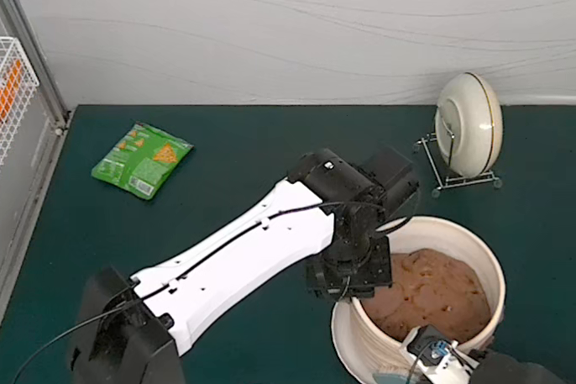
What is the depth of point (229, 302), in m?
0.520
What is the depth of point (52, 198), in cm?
110.1
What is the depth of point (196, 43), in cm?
115.0
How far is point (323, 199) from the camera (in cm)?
56.5
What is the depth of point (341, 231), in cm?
58.2
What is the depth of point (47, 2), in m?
1.065
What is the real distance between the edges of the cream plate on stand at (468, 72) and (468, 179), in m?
0.177
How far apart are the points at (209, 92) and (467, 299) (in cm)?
66.7
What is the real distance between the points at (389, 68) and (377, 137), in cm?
15.8
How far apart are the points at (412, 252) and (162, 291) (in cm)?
49.5
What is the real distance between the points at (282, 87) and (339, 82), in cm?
11.4
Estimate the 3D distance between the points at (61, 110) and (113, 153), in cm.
20.7
